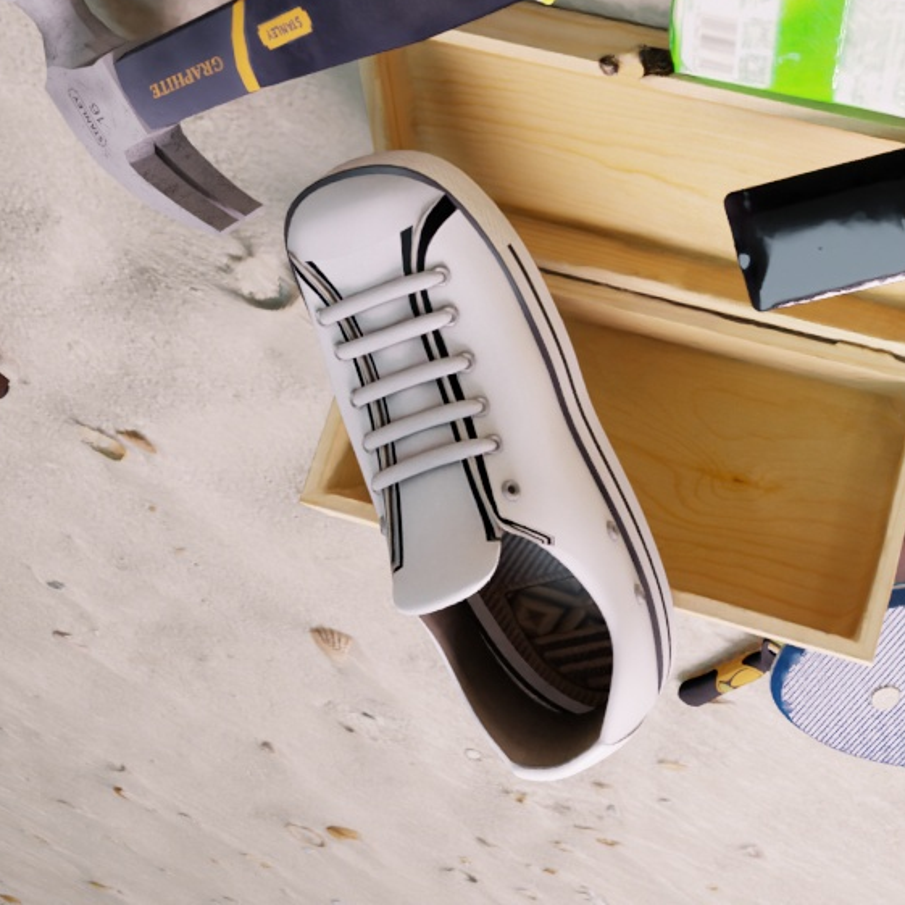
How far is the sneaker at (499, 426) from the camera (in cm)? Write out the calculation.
Edge pixels: (353, 161), (602, 758)
Physical size across the view ≈ 23.6 cm
Apparent size = √((602 - 353)² + (758 - 161)²) = 647 px
Focal length ≈ 1480 px
Distance = focal length × physical size / apparent size = 1480 × 23.6 / 647 = 54.0 cm
